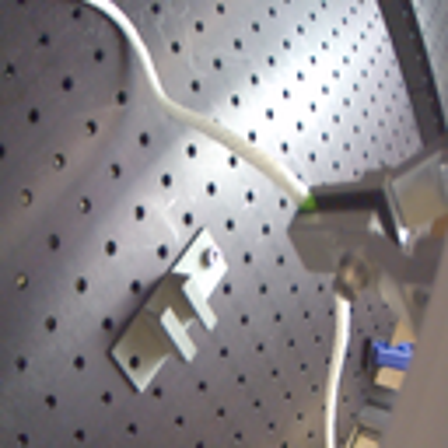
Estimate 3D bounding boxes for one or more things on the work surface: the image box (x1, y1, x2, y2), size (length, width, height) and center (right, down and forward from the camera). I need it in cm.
metal bracket: [112, 231, 228, 392], [9.0, 3.1, 2.9], [-2.7, 4.2, 22.7] cm

